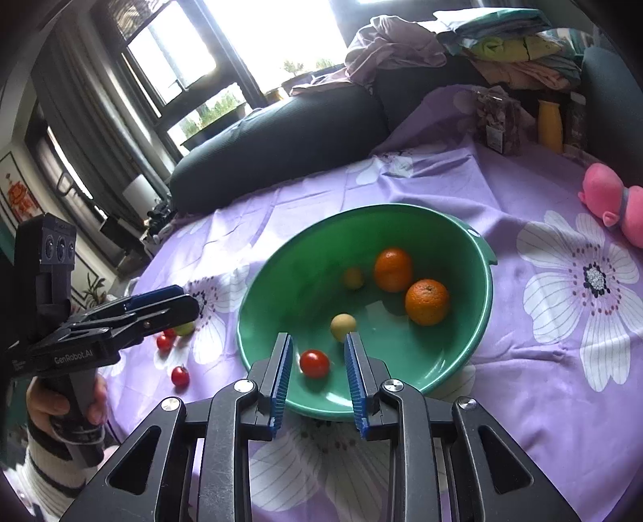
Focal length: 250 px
- sensor-to-spot at pixel (373, 457) distance: 144 millimeters.
- sensor-to-spot at pixel (228, 360) distance: 270 millimeters.
- sensor-to-spot at pixel (329, 75) distance: 536 millimeters.
- sensor-to-spot at pixel (202, 102) distance: 1029 millimeters.
- sensor-to-spot at pixel (213, 101) distance: 1077 millimeters.
- sensor-to-spot at pixel (470, 231) distance: 169 millimeters.
- depth of the spot at pixel (355, 288): 272 millimeters.
